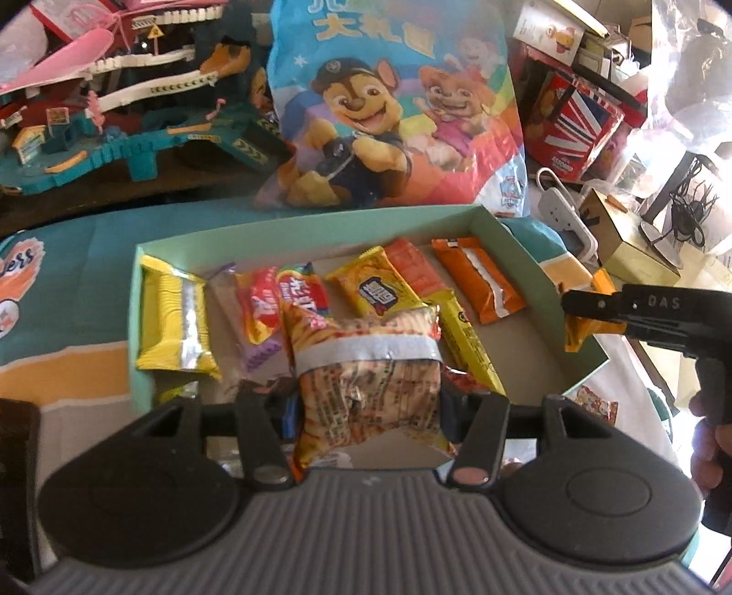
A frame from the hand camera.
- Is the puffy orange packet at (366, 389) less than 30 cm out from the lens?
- yes
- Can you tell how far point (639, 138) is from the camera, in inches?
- approx. 21 in
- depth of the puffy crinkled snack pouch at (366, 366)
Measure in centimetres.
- approx. 12 cm
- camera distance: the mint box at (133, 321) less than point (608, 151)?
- yes
